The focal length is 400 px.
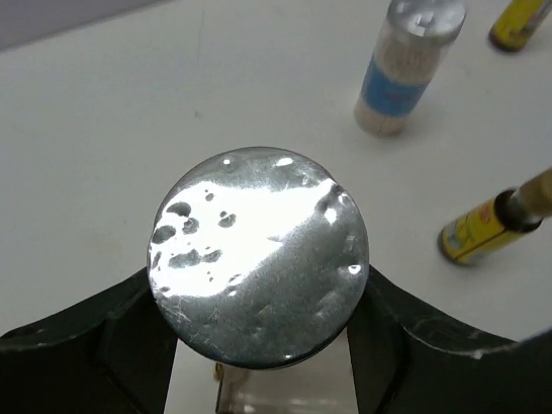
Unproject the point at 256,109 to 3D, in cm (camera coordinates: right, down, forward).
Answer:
(-2.2, -10.8, 44.5)

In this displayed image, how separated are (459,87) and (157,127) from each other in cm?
34.8

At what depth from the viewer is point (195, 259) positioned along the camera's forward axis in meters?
0.102

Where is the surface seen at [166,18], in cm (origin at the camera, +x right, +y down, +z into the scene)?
(-13.4, -23.0, 48.8)

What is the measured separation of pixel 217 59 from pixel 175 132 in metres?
0.106

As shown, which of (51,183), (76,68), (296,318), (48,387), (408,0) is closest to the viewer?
(48,387)

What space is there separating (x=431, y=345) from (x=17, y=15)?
541mm

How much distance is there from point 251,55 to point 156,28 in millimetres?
122

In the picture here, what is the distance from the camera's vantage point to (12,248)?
1.270 feet

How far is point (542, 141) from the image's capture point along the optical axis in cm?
43.7

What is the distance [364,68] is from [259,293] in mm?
426

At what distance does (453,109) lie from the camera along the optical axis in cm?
45.0

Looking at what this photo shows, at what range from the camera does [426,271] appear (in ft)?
1.262

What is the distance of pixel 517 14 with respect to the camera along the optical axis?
43.6cm

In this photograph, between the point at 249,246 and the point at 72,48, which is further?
the point at 72,48

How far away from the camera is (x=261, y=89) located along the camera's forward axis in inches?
17.89

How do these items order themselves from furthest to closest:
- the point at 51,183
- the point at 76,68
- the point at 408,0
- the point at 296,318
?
the point at 76,68 → the point at 51,183 → the point at 408,0 → the point at 296,318

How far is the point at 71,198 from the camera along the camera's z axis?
406 millimetres

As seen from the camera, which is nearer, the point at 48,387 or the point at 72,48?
the point at 48,387

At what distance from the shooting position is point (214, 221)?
4.12 inches

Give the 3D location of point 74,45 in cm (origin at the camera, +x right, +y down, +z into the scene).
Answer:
(-23.9, -19.2, 47.3)

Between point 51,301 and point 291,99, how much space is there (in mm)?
321
